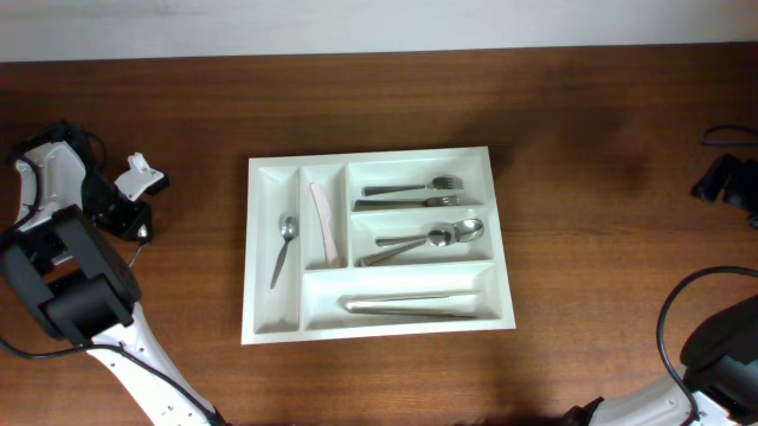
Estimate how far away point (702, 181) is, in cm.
77.3
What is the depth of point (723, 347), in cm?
47.6
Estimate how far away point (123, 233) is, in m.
0.841
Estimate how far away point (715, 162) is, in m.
0.730
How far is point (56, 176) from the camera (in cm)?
63.0
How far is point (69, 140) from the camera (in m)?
0.710
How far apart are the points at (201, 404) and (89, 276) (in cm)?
23.3
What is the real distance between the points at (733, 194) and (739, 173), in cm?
3.0
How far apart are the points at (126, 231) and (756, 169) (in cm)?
90.0
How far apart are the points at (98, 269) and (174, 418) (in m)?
0.209
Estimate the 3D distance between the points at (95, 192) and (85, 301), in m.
0.273
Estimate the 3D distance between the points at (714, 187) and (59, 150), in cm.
85.3
